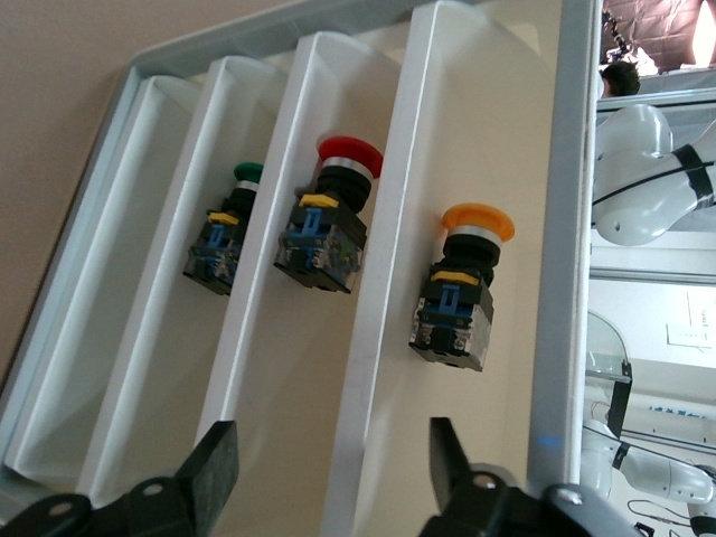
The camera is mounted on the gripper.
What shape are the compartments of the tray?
Long and rectangular

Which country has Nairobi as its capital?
Nairobi is the capital of Kenya.

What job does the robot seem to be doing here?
It seems to be picking or sorting push-button switches in a tray with separate slots.

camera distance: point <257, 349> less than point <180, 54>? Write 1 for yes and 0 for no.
1

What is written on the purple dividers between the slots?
The dividers are white, with no visible writing.

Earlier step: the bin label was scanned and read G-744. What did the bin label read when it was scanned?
G-744

